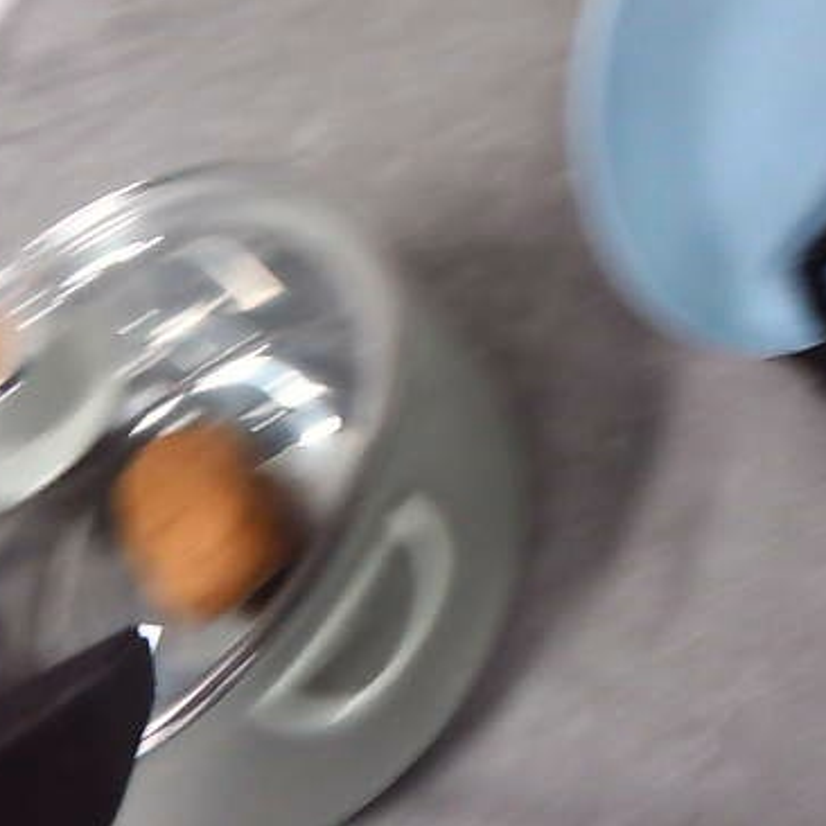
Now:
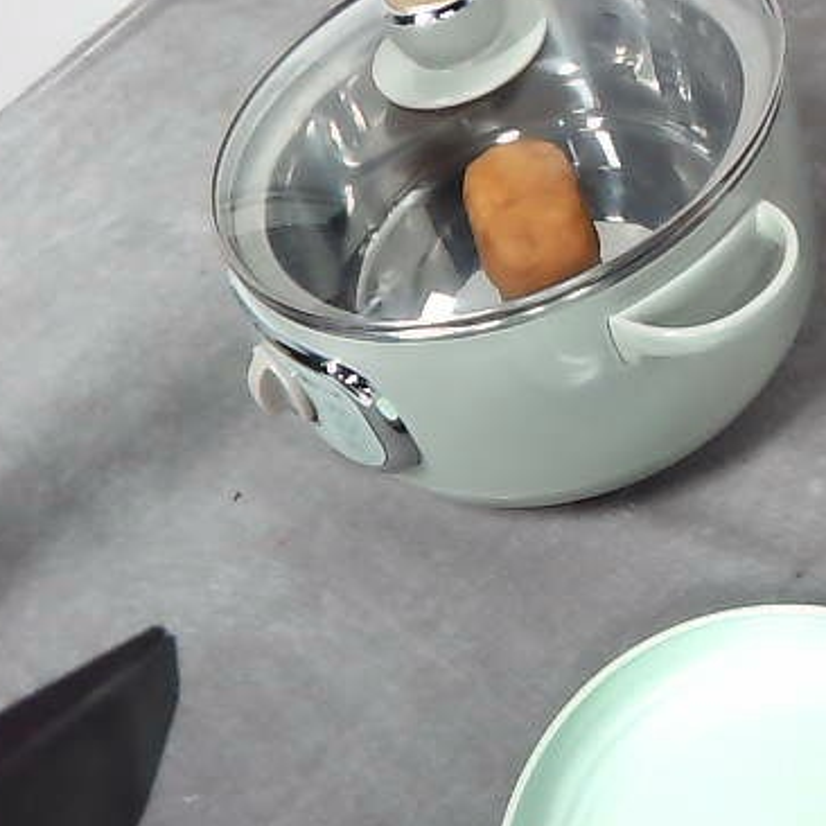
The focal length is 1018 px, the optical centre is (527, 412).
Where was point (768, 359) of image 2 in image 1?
[479, 622]
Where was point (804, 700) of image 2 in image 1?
out of view
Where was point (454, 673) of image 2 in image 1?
out of view
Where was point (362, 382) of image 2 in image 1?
out of view
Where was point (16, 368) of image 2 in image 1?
out of view
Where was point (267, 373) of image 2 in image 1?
out of view
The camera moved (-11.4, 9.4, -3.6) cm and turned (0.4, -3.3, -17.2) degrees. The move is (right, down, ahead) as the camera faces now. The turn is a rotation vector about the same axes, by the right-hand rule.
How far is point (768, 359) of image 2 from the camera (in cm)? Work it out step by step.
In image 1: (479, 622)
Lens distortion: small
With the camera's turn undone = (479, 622) rotated by (-0.4, 3.3, 17.2) degrees = (476, 614)
Parallax in x = 476 − 768 = -292 px
Pixels from centre = 476 − 527 = -51 px
Depth = (focal length × move right − pixels from centre × move ahead) ÷ parallax = (1018 × (-11.4) − (-51) × (-3.6)) ÷ (-292) = (-11605.2 − 183.6) ÷ (-292) = -11788.8 ÷ (-292) = 40.4 cm
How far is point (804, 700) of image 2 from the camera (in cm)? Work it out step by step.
In image 1: out of view, so can't triangulate
Depth ≈ 36.5 cm
